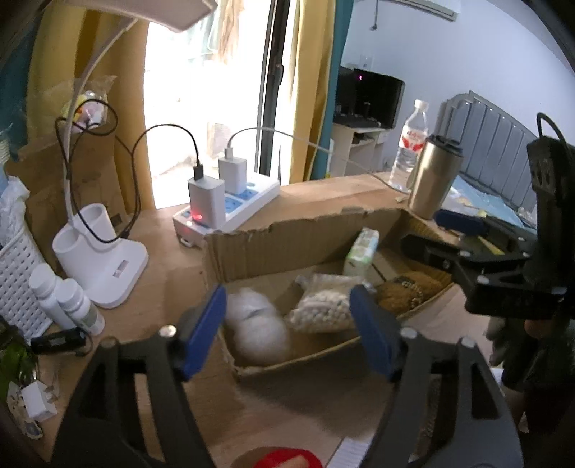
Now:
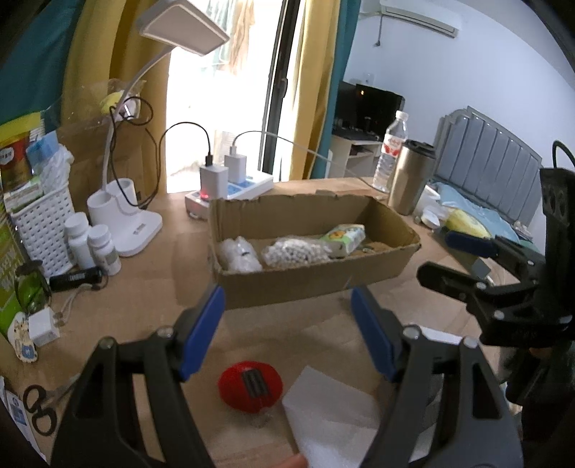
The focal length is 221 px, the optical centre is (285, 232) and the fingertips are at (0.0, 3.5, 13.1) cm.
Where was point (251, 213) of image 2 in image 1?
[259, 246]
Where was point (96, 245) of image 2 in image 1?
[68, 309]
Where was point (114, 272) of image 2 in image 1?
[97, 332]
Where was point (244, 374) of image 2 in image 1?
out of view
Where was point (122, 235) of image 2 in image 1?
[100, 281]
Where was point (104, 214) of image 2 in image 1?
[75, 257]
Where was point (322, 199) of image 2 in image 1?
[348, 219]
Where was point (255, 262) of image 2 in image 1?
[273, 322]
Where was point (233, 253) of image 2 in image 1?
[241, 317]
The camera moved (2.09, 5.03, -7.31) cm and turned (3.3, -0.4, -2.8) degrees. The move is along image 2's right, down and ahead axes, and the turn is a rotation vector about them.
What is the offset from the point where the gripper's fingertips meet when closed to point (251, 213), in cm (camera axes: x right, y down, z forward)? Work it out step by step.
Same point in image 1: (259, 246)
Lens distortion: small
Corrected for the turn = (259, 246) rotated by (-3.3, 0.4, 2.8) degrees = (259, 258)
Shift in y = 258 - 213 = 45 px
Pixels from centre = 258 - 232 = 26 px
Depth = (focal length * move down - pixels from centre * move ahead) / shift = (221 * 5.03 - 26 * (-7.31)) / 45 = (1111.63 - (-190.06)) / 45 = 1301.69 / 45 = 28.9 cm
Right of the camera: about -4.6 cm
Down from the camera: about -2.6 cm
Offset = (right, down, depth) - fingertips = (-4.6, -2.6, 28.9) - (0.0, 3.5, 13.1) = (-4.6, -6.1, 15.8) cm
Would closing now pinch that exact spot? no
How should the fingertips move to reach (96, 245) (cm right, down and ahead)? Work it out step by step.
Same point in image 1: (68, 309)
Lens distortion: too large to triangulate
Estimated depth: about 18.6 cm
Right of the camera: about -22.0 cm
Down from the camera: about 1.5 cm
Offset = (right, down, depth) - fingertips = (-22.0, 1.5, 18.6) - (0.0, 3.5, 13.1) = (-22.0, -2.0, 5.5) cm
Would closing now pinch that exact spot? no
